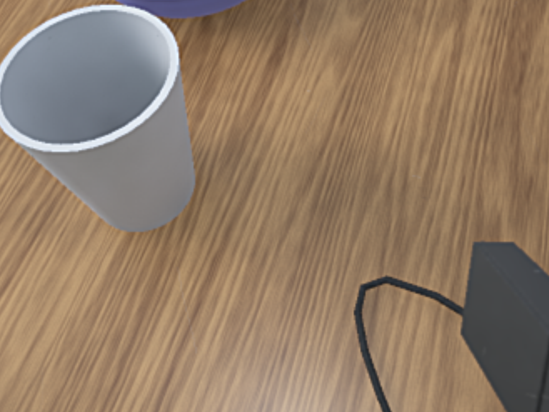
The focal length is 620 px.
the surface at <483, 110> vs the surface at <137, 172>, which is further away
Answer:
The surface at <483, 110>
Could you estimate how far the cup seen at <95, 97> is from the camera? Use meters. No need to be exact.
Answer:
0.27 m
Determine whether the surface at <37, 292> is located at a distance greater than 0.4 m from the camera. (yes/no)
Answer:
No
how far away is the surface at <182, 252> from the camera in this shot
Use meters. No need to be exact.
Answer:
0.28 m
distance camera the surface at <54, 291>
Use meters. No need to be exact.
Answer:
0.27 m
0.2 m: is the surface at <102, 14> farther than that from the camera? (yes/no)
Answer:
Yes
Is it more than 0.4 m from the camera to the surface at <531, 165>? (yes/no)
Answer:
No
